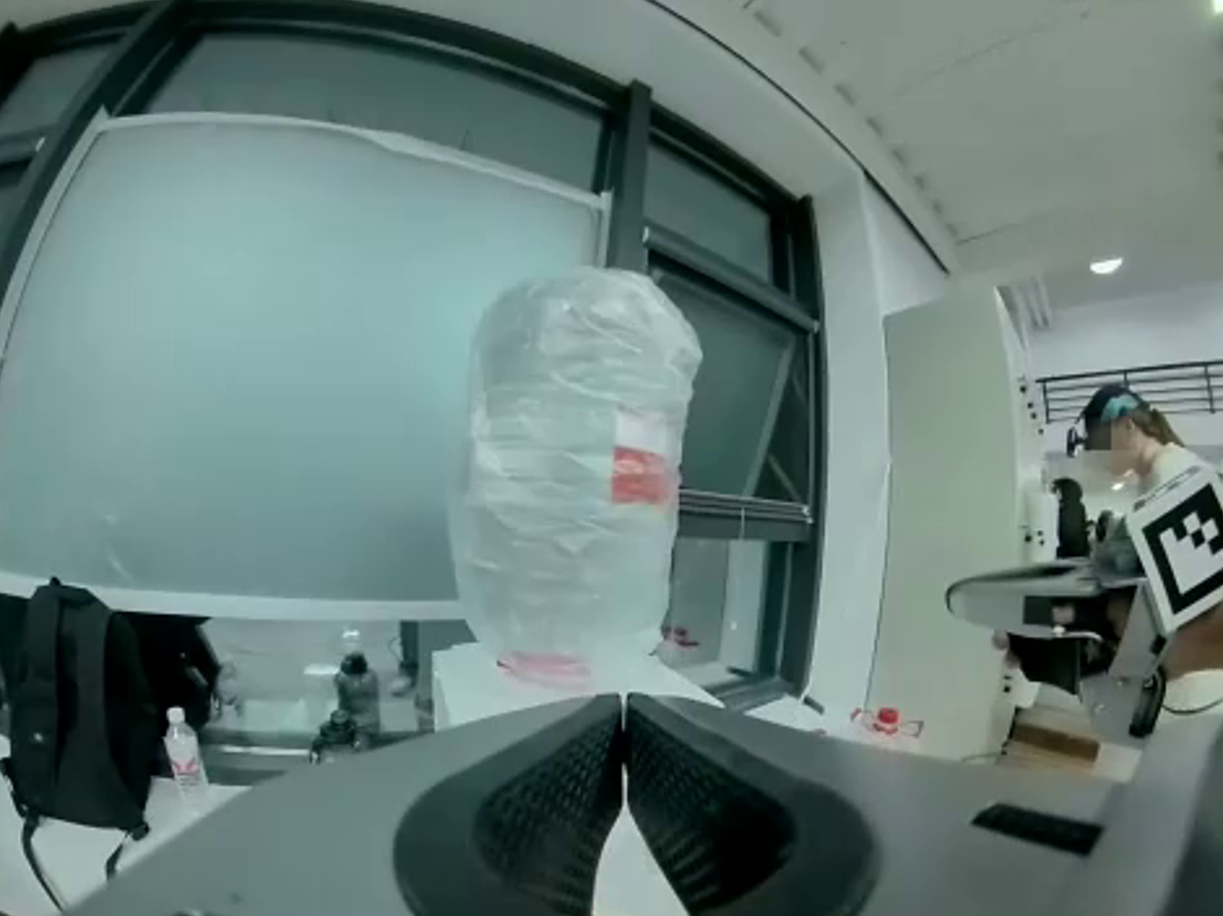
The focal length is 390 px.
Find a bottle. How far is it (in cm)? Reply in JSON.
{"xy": [586, 363], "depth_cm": 37.4}
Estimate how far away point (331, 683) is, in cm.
84.8
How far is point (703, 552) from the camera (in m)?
1.68
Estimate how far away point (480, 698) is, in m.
0.38
